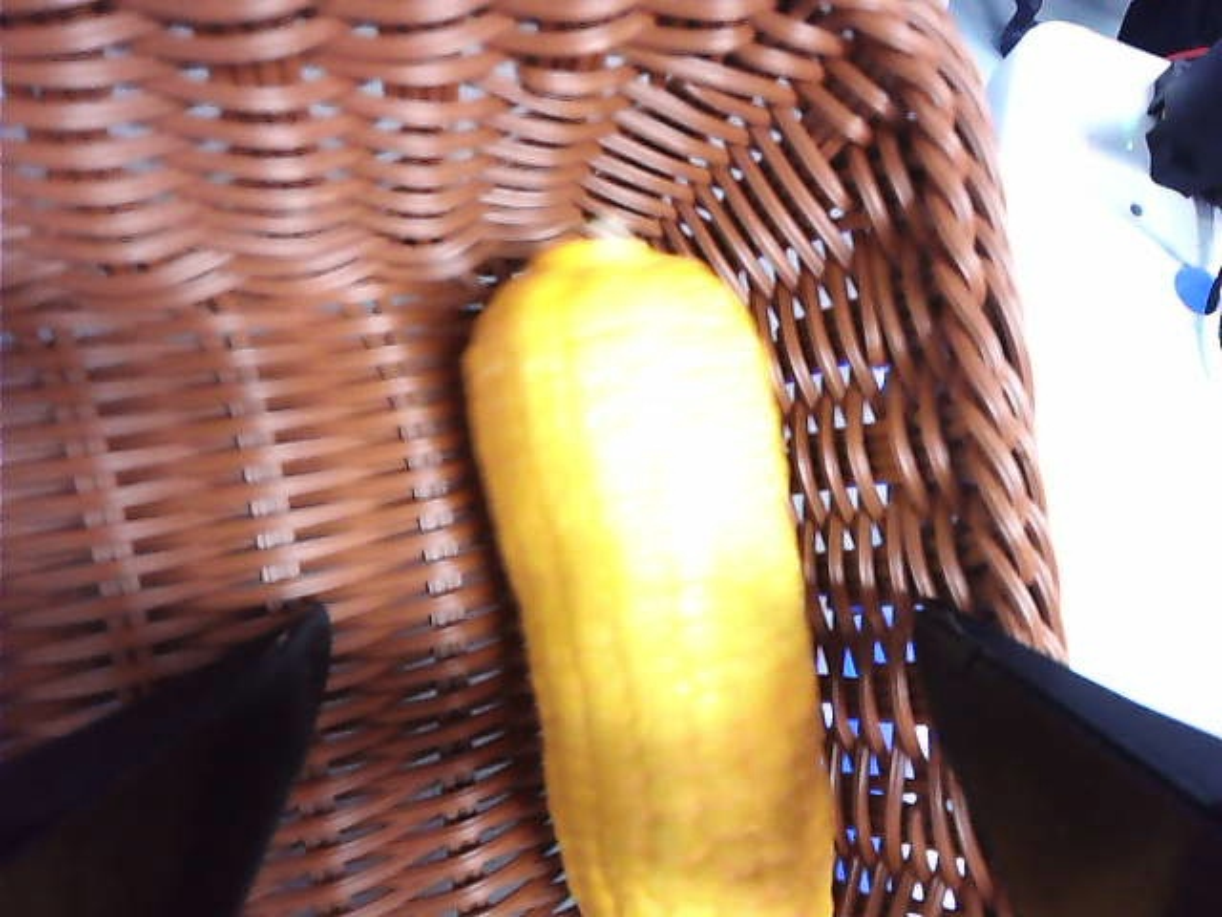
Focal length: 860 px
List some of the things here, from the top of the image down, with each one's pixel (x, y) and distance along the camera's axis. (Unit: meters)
brown wicker basket: [252, 249]; 0.128 m
yellow corn cob: [623, 409]; 0.124 m

